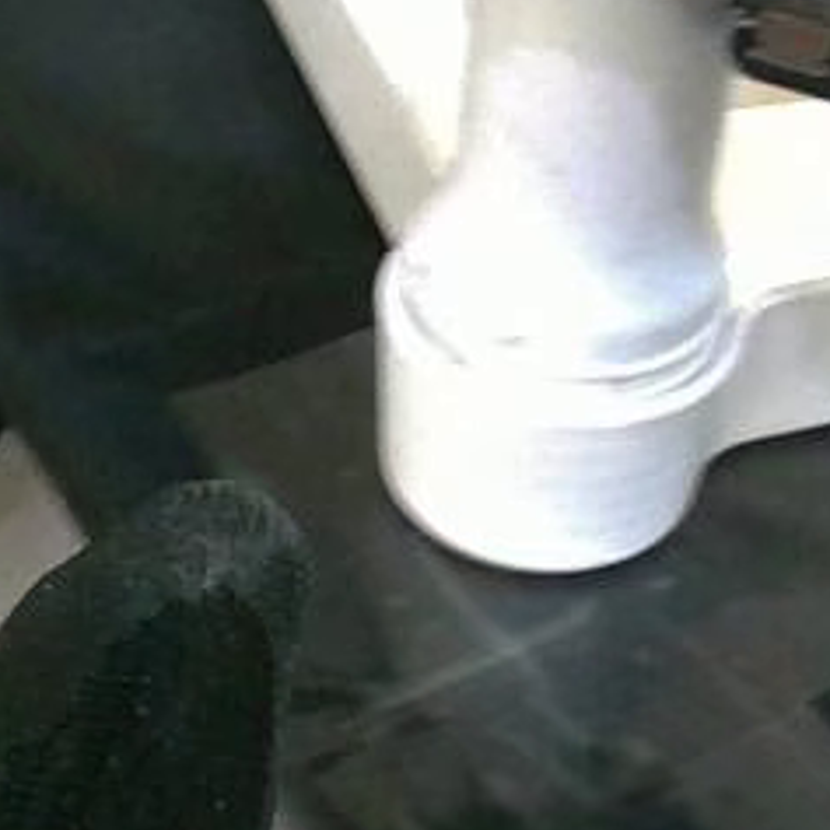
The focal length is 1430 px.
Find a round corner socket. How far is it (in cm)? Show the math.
Location: (527, 471)
Edges: (381, 405), (713, 456)
Span in pixels = √((713 − 381)² + (456 − 405)²) = 336 px
Real span ≈ 5.2 cm
Depth = focal length × real span ÷ span in pixels = 1430 × 5.2 ÷ 336 = 22.1 cm
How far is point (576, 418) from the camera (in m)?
0.198
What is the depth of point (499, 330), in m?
0.195
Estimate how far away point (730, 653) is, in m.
0.216
